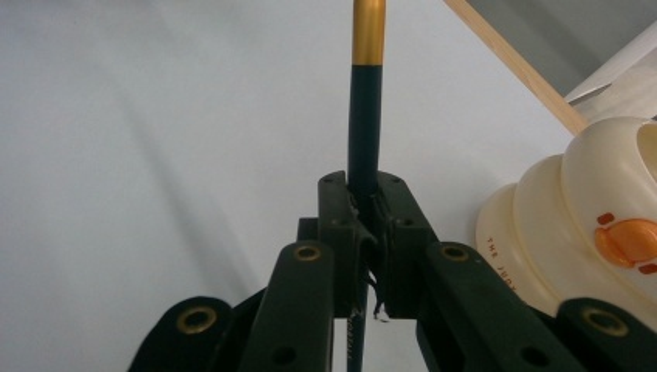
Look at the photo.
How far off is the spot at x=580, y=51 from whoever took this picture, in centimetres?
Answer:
Looks like 134.3 cm.
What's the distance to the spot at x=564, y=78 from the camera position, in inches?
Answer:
Around 56.0 in.
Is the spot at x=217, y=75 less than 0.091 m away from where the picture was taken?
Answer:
No.
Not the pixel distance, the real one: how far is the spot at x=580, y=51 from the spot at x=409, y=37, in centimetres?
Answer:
About 143.7 cm apart.
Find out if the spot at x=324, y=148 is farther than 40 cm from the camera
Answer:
No.
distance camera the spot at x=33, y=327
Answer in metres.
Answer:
0.130 m, roughly.
